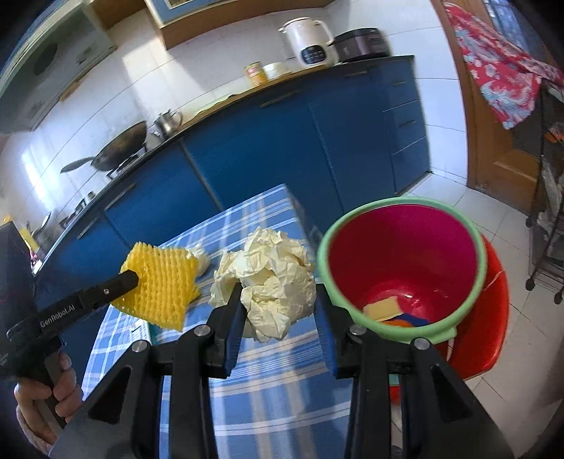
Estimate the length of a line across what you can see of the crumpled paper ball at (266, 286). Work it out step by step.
True size ≈ 5.0 cm
Endpoints: (236, 251), (297, 321)
Size in the image = sqrt((297 - 236)^2 + (321 - 251)^2) = 93 px
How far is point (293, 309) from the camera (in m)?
0.101
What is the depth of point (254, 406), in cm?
16.1
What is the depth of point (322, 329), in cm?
9.1
